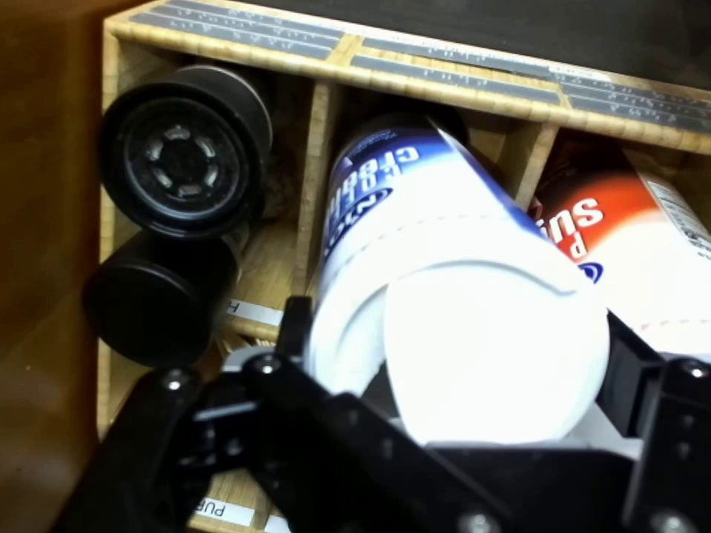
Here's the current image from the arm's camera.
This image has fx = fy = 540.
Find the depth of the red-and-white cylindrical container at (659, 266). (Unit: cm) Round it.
18 cm

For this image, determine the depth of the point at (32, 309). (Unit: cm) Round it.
24 cm

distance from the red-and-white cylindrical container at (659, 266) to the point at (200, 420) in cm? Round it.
15 cm

